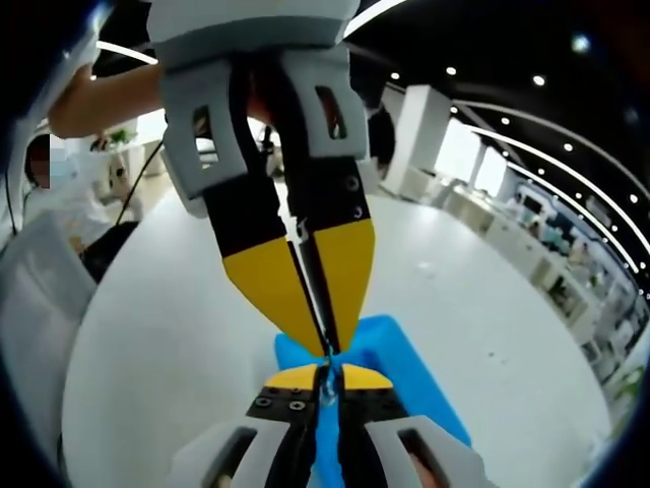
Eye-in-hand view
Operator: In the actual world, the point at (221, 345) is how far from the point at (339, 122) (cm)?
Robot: That's roughly 22.0 cm.
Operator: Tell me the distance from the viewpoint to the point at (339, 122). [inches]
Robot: That's 2.9 in.
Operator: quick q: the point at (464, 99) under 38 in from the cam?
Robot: No.
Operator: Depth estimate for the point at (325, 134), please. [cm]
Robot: It's roughly 7.1 cm from the lens.
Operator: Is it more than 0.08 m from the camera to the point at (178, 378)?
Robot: Yes.
